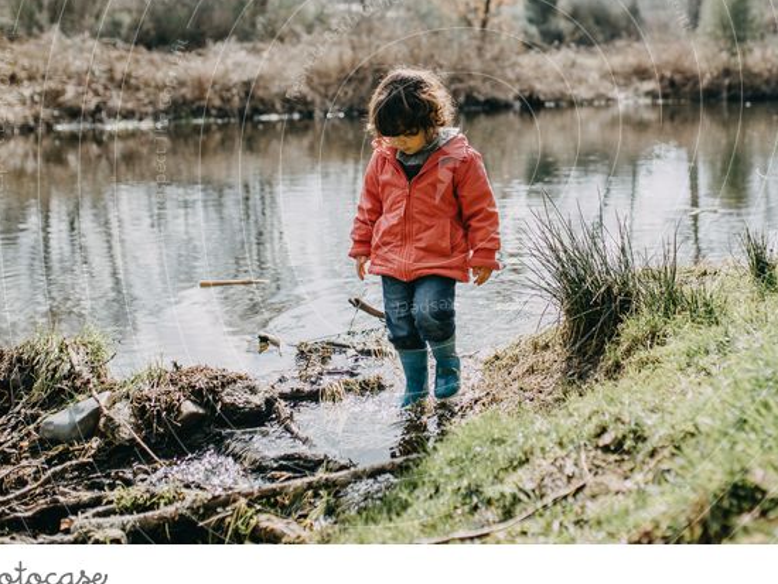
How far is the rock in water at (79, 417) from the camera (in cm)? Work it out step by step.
Opposite edges: (39, 430), (108, 403)
Actual size: about 30.0 cm
Size in pixels = sqrt((108 - 39)^2 + (430 - 403)^2) = 74 px
Focal length: about 920 px
Depth = focal length * actual size / size in pixels = 920 * 30.0 / 74 = 373.0 cm
